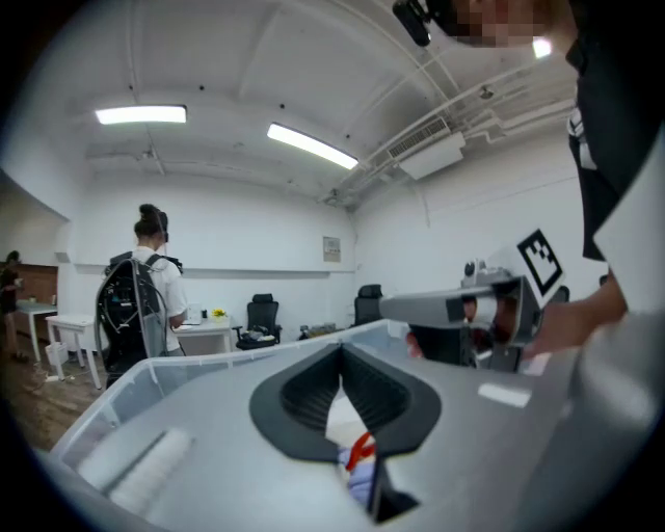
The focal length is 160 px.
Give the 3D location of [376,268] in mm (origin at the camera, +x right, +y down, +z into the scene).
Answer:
(820, 73, 3154)

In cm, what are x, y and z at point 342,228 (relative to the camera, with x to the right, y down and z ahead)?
(13.2, -85.8, 356.3)

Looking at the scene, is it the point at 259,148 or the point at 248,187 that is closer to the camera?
the point at 259,148

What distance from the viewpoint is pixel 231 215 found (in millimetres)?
2265

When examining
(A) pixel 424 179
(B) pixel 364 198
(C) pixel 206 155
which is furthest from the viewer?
(B) pixel 364 198

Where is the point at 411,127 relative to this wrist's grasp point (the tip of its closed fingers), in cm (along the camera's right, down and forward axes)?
(90.6, -173.2, 131.7)

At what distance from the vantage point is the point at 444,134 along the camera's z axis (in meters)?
1.364

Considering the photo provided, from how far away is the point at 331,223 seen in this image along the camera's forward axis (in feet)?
11.173

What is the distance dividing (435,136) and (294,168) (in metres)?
2.292

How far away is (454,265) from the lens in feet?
6.510

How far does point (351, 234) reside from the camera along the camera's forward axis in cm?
370.4

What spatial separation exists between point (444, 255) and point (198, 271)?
3766 millimetres

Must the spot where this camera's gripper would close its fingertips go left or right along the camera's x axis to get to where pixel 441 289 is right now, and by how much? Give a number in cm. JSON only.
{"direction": "right", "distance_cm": 158.5}

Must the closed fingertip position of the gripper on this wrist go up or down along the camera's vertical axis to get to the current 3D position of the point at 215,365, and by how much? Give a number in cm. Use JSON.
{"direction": "down", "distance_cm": 13.9}

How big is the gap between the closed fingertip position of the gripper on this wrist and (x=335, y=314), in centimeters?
333.8

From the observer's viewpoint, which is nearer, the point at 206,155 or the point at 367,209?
the point at 206,155

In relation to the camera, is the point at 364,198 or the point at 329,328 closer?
the point at 329,328

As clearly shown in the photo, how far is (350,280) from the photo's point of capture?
3.616 m

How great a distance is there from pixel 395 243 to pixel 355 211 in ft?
4.662

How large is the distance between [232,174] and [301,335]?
114.46 inches

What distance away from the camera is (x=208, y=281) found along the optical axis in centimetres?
202.7

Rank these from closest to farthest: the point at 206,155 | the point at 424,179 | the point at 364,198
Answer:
the point at 206,155, the point at 424,179, the point at 364,198

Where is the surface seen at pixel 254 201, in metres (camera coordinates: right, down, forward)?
(-1.477, -1.147, 2.499)

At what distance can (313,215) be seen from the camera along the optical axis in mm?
3155

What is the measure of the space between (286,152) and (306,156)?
0.336 metres

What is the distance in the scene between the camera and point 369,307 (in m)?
1.779

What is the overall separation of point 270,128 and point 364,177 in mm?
1900
